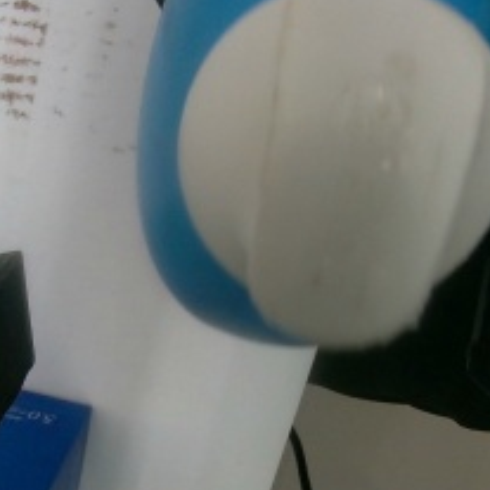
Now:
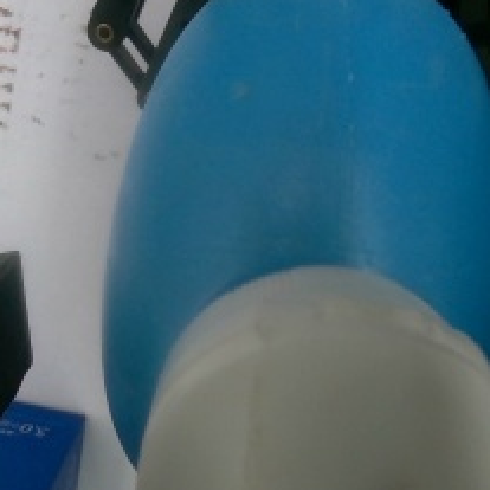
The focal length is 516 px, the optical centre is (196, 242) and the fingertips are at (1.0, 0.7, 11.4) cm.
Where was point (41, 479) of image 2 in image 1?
[48, 463]
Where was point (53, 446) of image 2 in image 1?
[59, 433]
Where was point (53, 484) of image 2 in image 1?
[56, 475]
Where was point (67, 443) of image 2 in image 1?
[73, 432]
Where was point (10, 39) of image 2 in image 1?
[37, 33]
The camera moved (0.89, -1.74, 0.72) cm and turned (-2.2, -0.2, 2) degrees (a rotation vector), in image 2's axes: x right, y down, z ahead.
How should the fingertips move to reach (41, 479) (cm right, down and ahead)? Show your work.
Match in image 1: (48, 463)
Lens distortion: small
Corrected for the turn = (48, 463) rotated by (2.2, 0.2, -2) degrees = (60, 445)
Disparity in y = 445 - 479 = -34 px
Pixels from centre = 445 - 242 = 203 px
Depth = (focal length × move down - pixels from centre × move ahead) / disparity = (516 × (-1.74) - 203 × 0.72) / (-34) = (-897.84 - 146.16) / (-34) = -1044 / (-34) = 30.7 cm
Right of the camera ≈ -9.3 cm
Down from the camera ≈ 14.2 cm
Offset = (right, down, depth) - fingertips = (-9.3, 14.2, 30.7) - (1.0, 0.7, 11.4) = (-10.3, 13.5, 19.3) cm
Between the fingers? no
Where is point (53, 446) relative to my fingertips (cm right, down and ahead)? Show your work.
Match in image 1: (59, 433)
Lens distortion: small
Corrected for the turn = (59, 433) rotated by (2.2, 0.2, -2) degrees = (69, 415)
Disparity in y = 415 - 446 = -31 px
Pixels from centre = 415 - 242 = 173 px
Depth = (focal length × move down - pixels from centre × move ahead) / disparity = (516 × (-1.74) - 173 × 0.72) / (-31) = (-897.84 - 124.56) / (-31) = -1022.4 / (-31) = 33.0 cm
Right of the camera = (x - centre x) × depth / focal length = (53 - 196) × 33.0 / 516 = -9.1 cm
Down from the camera = (y - centre y) × depth / focal length = (446 - 242) × 33.0 / 516 = 13.0 cm
Offset = (right, down, depth) - fingertips = (-9.1, 13.0, 33.0) - (1.0, 0.7, 11.4) = (-10.1, 12.3, 21.6) cm
Between the fingers? no
